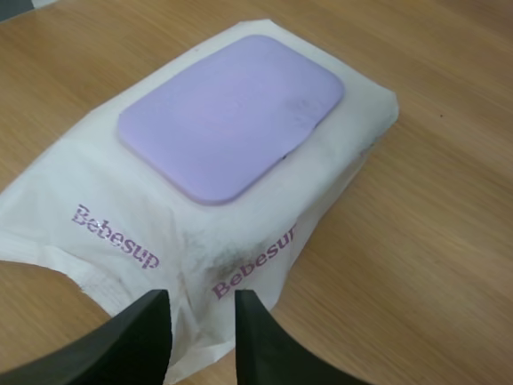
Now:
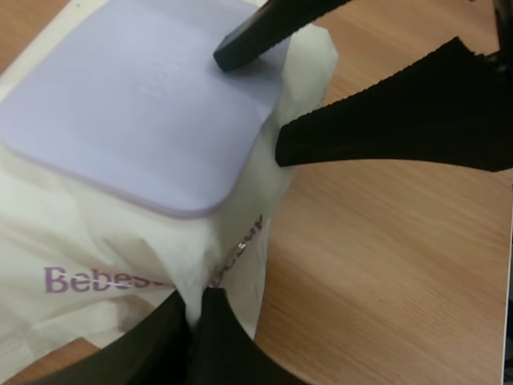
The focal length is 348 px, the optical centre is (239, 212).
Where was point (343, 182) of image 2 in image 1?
[394, 208]
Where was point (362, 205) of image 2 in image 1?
[409, 230]
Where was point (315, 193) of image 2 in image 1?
[366, 215]
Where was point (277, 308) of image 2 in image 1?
[323, 305]
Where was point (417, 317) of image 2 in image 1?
[450, 333]
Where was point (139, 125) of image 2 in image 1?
[235, 155]
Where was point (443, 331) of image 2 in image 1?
[475, 349]
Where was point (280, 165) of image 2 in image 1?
moved
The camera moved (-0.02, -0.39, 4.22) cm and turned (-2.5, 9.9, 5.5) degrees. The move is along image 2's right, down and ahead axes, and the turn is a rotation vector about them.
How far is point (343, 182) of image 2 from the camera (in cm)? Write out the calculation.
In image 1: (394, 208)
Lens distortion: small
Corrected for the turn = (394, 208) rotated by (2.5, -9.9, -5.5) degrees = (325, 182)
Disparity in x = 325 - 343 = -18 px
Pixels from centre = 325 - 239 = 86 px
Depth = (focal length * move right - pixels from centre * move ahead) / disparity = (348 * (-0.02) - 86 * 4.22) / (-18) = (-6.96 - 362.92) / (-18) = -369.88 / (-18) = 20.5 cm
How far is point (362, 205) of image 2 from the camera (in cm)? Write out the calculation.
In image 1: (409, 230)
Lens distortion: small
Corrected for the turn = (409, 230) rotated by (2.5, -9.9, -5.5) degrees = (340, 202)
Disparity in x = 340 - 362 = -22 px
Pixels from centre = 340 - 239 = 101 px
Depth = (focal length * move right - pixels from centre * move ahead) / disparity = (348 * (-0.02) - 101 * 4.22) / (-22) = (-6.96 - 426.22) / (-22) = -433.18 / (-22) = 19.7 cm
